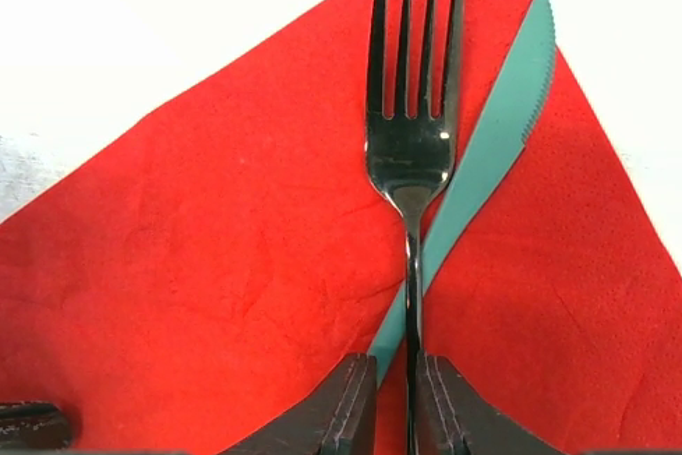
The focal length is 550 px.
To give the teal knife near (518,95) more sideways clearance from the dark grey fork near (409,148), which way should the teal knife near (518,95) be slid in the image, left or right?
right
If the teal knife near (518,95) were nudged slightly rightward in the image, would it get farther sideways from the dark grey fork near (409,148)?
yes
